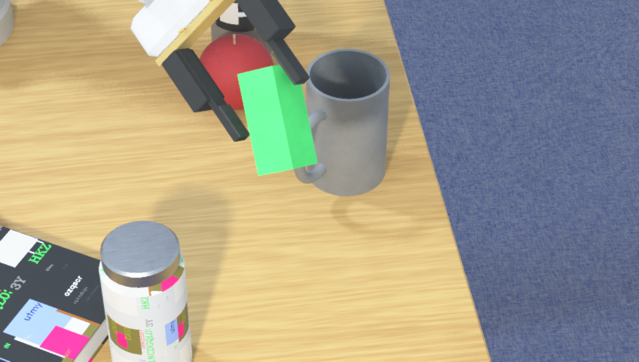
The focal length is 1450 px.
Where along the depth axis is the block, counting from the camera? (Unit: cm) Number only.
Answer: 95.0
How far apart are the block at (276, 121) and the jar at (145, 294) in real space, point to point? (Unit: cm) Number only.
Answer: 17.5
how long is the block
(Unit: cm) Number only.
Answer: 6.8
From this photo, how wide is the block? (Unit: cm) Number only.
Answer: 4.0
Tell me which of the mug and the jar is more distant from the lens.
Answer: mug
